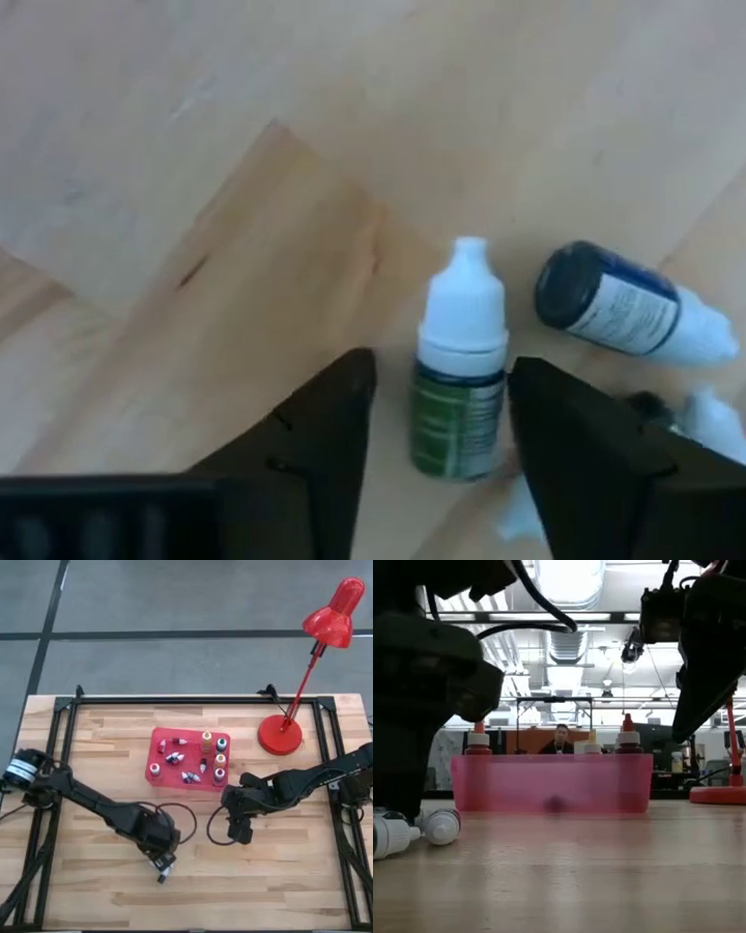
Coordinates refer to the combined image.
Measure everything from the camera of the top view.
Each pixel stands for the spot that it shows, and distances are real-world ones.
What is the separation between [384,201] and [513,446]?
63 millimetres

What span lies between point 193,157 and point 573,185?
7.4 centimetres

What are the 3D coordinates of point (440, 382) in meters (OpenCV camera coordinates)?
(0.013, 0.019, 0.092)

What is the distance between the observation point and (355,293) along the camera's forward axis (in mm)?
102

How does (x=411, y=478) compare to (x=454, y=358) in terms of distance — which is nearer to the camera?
(x=454, y=358)

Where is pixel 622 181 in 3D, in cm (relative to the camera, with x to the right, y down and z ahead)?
(5.2, -2.1, 10.3)

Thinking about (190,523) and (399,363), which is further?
(399,363)

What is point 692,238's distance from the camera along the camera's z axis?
0.11m

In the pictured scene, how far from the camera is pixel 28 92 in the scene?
0.09 meters

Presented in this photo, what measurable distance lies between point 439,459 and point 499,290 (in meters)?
0.04

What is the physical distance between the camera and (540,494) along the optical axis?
0.09 metres

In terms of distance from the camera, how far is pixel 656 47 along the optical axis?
0.317 feet

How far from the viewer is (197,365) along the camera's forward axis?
0.332ft

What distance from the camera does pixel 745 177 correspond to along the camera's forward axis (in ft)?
0.35

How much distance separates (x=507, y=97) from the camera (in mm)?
95

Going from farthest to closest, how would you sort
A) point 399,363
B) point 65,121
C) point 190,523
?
point 399,363, point 65,121, point 190,523

